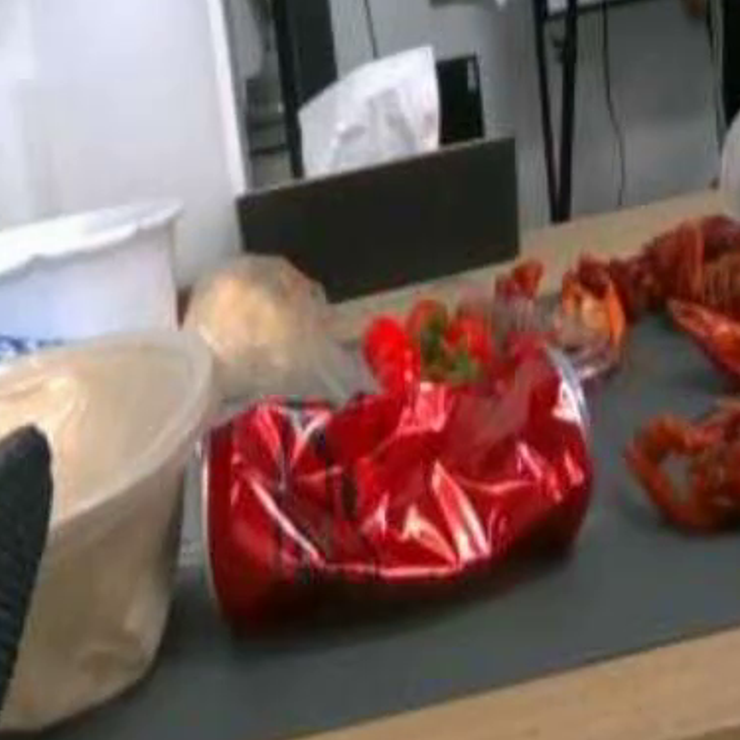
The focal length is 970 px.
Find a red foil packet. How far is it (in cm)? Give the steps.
Position in the image: (373, 502)
Endpoints: (208, 525), (588, 457)
Apparent span = sqrt((588 - 208)^2 + (525 - 457)^2) = 386 px
Physical span: about 12.5 cm
Distance = focal length * physical span / apparent span = 970 * 12.5 / 386 = 31.4 cm
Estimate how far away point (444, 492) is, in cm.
31.3
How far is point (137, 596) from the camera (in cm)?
28.6
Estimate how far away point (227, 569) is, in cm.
30.7
